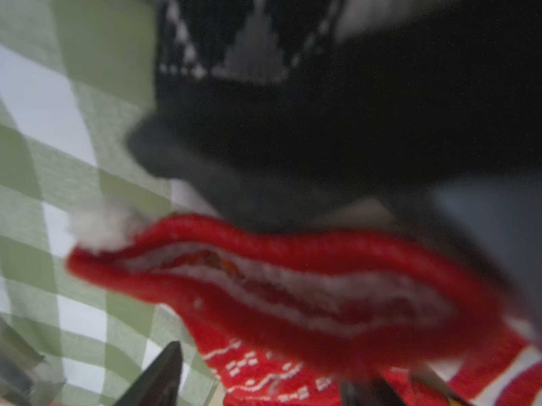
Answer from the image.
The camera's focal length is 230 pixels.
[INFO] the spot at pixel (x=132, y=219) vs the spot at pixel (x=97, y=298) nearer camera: the spot at pixel (x=132, y=219)
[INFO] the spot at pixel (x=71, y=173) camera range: 7 cm
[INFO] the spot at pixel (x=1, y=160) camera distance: 7 cm
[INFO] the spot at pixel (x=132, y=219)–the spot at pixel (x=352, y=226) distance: 7 cm
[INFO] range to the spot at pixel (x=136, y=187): 6 cm
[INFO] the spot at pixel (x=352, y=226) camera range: 7 cm
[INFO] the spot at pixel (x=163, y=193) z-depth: 6 cm
